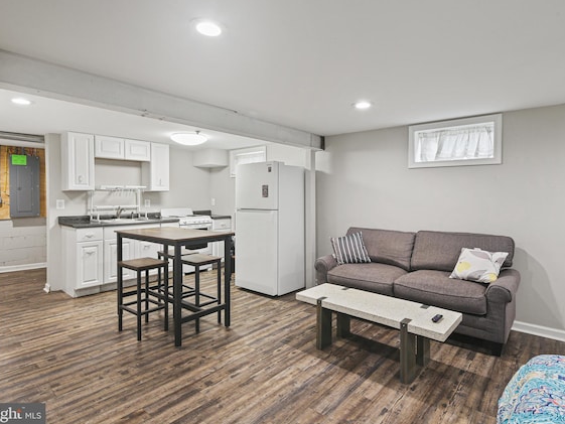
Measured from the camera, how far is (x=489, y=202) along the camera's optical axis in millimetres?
3420

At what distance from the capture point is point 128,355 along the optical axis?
9.35 ft

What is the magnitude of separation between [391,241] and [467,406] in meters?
2.11

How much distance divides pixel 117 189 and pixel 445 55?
501cm

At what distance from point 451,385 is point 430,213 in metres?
2.07

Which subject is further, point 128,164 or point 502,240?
point 128,164

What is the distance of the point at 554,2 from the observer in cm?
142

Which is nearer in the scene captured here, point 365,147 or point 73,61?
point 73,61

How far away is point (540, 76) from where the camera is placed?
229cm

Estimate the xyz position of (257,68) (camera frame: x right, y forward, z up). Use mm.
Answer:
(-172, 2286, 998)

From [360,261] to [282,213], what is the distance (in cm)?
119

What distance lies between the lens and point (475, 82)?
8.04 ft

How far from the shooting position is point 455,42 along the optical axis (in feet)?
5.99

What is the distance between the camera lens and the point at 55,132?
4.73 meters

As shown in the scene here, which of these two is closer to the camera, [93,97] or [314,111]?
[93,97]

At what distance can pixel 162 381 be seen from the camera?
243 centimetres

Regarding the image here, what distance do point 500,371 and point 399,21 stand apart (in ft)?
8.56

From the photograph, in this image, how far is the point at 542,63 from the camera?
2074 mm

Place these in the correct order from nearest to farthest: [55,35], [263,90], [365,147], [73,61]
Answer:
[55,35], [73,61], [263,90], [365,147]

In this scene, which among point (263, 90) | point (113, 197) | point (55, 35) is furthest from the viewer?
point (113, 197)

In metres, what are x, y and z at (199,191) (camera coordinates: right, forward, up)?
(-1.64, 6.63, 0.40)

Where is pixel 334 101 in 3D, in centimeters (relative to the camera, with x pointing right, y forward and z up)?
(49, 303, 104)

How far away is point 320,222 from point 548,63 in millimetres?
3293
